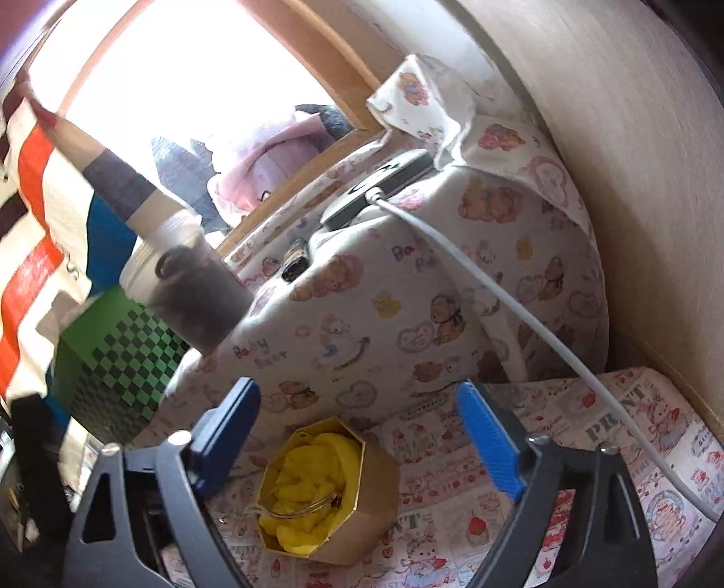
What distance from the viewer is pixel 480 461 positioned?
0.154 metres

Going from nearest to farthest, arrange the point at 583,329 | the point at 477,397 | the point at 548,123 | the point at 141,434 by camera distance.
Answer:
the point at 477,397 → the point at 548,123 → the point at 583,329 → the point at 141,434

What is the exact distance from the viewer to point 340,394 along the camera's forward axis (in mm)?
222

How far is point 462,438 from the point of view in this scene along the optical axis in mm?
179

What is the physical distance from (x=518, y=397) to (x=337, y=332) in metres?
0.144

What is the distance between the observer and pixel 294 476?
213 mm

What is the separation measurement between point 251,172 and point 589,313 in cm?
41.0

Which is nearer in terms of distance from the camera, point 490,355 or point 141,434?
point 490,355

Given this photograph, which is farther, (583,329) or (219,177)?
(219,177)

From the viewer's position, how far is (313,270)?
0.172 metres

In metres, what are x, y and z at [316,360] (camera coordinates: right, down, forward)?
(-0.031, 0.040, 0.194)

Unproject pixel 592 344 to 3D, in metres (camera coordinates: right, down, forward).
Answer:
(0.220, 0.038, 0.193)

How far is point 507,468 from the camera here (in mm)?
60

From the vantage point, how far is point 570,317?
0.202 metres

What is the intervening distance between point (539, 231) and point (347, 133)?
9.90 inches

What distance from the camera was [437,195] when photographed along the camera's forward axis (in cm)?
14.6

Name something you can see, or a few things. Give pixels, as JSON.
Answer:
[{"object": "wall", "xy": [634, 180]}, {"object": "white cable", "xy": [520, 308]}, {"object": "bangle", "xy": [303, 509]}]

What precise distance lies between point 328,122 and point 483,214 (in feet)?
0.877
